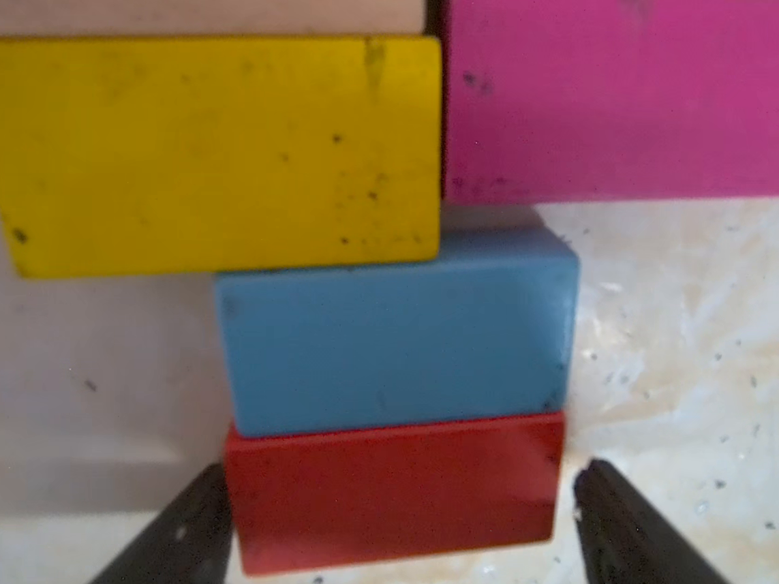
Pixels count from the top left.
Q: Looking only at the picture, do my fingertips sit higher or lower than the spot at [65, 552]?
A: Higher
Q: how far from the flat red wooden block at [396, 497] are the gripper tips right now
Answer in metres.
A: 0.012 metres
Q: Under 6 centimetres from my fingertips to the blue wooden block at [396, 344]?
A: Yes
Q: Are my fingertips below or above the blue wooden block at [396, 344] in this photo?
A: Below
